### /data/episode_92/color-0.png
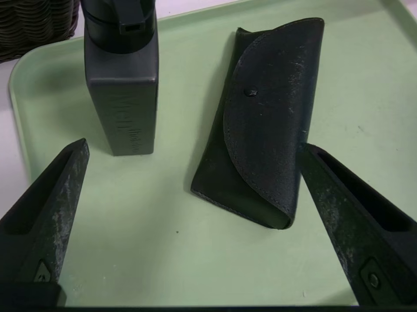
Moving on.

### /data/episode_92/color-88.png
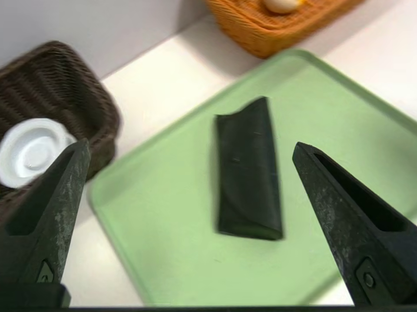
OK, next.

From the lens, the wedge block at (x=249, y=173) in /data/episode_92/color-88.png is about 31.5 centimeters away.
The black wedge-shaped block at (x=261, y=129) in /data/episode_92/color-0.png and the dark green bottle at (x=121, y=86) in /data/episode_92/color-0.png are 10.9 centimeters apart.
